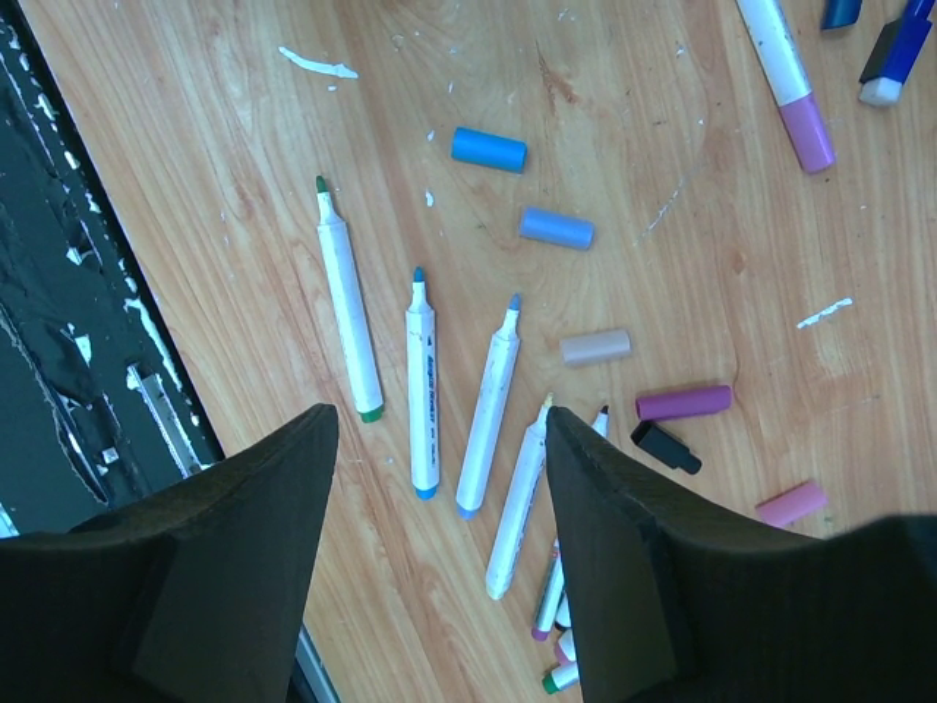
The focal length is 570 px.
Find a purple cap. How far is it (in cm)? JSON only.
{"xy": [682, 402], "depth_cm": 26.2}
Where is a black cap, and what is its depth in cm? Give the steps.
Position in the image: (666, 447)
Endpoints: (635, 427), (698, 470)
Size in the image = √((698 - 635)² + (470 - 427)²) = 76 px
True size ≈ 3.6 cm
Distance = focal length · true size / size in the image = 570 · 3.6 / 76 = 27.0 cm
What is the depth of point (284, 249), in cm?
25.8
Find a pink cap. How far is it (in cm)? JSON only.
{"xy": [789, 504], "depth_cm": 27.6}
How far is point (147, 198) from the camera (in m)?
0.253
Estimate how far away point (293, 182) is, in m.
0.250
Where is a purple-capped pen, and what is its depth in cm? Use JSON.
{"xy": [789, 88], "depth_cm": 22.7}
